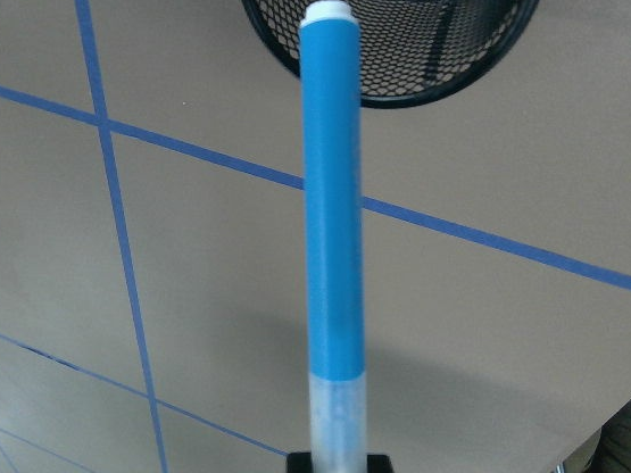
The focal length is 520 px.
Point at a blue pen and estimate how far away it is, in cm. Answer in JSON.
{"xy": [329, 28], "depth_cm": 11.9}
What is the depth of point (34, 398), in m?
0.79
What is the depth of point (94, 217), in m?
0.45
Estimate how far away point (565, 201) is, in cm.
28.9
